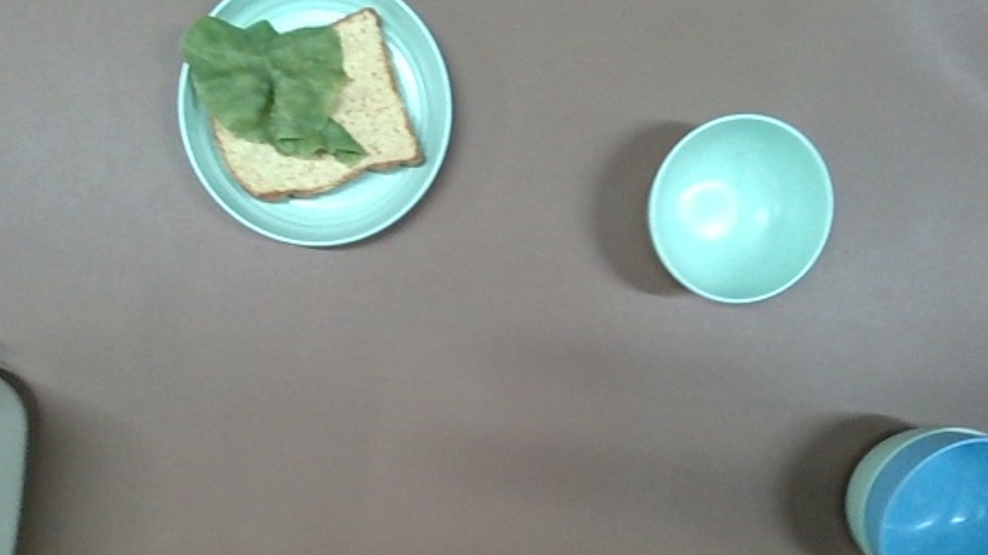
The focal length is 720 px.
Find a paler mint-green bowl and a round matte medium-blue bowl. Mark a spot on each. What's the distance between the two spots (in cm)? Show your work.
Paler mint-green bowl: at (743, 198), depth ≈ 56.1 cm
Round matte medium-blue bowl: at (935, 491), depth ≈ 58.8 cm
Offset in the image plane ≈ 29.3 cm
Depth offset = 58.8 − 56.1 = 2.7 cm
Straight-line distance = √(offset in the image plane² + depth offset²) = √(29.3² + 2.7²) = 29.4 cm
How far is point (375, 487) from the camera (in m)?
0.59
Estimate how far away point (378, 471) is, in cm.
58.5
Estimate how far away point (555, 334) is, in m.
0.58
